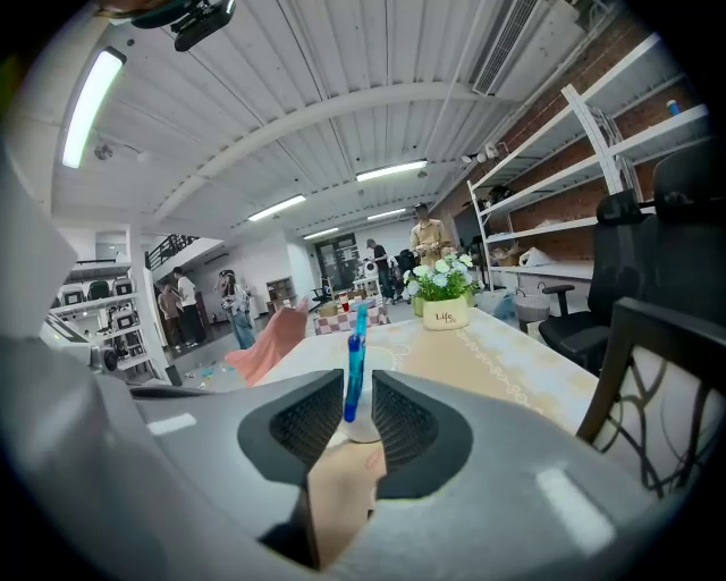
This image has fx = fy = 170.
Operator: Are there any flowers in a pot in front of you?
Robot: Yes, there is a pot of flowers on the table.
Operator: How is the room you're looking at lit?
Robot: Brightly, by ceiling strip lights
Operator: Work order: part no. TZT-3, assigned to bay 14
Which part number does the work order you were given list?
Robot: The work order lists part number TZT-3.
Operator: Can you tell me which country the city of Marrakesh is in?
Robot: Morocco
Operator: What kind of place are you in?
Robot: You are in a large indoor workspace with shelves, tables and chairs.
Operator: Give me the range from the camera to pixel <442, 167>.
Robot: 3.1 m
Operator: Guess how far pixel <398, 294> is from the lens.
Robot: 4.1 m
